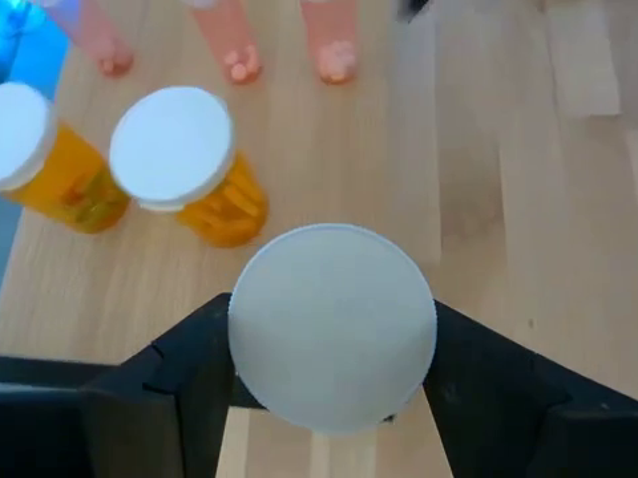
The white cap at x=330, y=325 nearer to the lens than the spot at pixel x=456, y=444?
No.
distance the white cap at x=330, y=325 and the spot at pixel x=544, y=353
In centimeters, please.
About 26.2 cm.
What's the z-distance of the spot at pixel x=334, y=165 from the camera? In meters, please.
It's roughly 0.218 m from the lens.
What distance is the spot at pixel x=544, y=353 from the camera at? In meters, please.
Looks like 0.307 m.
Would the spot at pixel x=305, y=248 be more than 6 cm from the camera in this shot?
Yes.
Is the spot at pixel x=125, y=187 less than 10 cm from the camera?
No.
